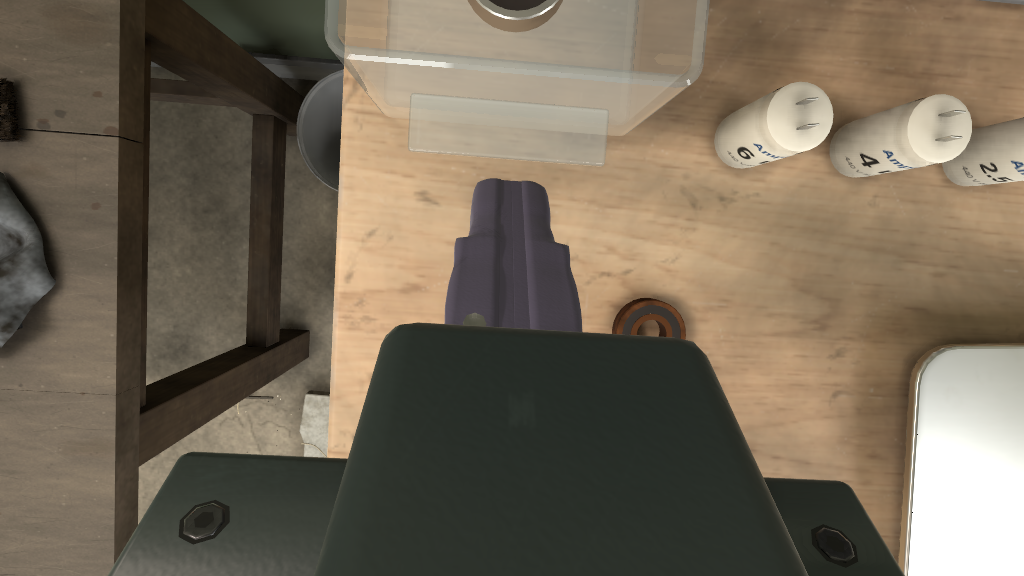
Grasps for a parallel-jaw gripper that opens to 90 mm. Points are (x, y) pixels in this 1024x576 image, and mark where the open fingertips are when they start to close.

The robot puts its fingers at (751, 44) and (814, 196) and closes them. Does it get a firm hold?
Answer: Yes

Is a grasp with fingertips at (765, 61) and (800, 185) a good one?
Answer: Yes

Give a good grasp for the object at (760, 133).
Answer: [[752, 74], [789, 180]]

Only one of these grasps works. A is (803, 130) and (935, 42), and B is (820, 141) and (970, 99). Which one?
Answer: B

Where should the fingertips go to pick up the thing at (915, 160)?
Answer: [[889, 83], [908, 192]]

